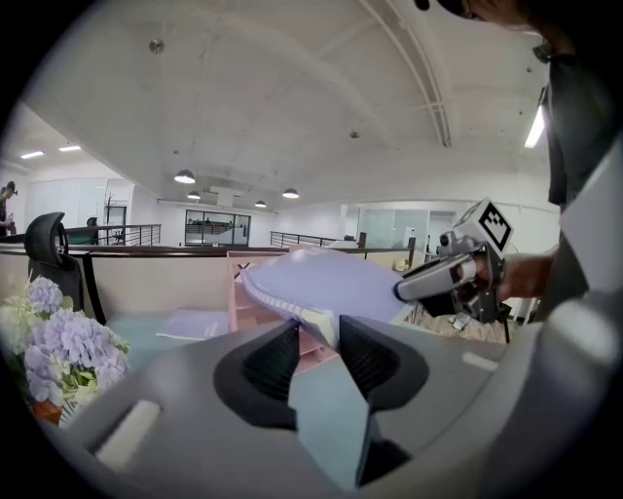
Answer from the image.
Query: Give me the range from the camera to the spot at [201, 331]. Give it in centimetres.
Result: 39.5cm
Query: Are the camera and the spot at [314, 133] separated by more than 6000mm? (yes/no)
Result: No
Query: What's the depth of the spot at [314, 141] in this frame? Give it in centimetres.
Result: 338.3cm
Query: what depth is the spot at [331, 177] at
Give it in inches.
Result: 181.5in
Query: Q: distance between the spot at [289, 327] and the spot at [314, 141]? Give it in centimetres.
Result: 435.0cm
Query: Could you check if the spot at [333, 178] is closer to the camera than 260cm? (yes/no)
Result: No
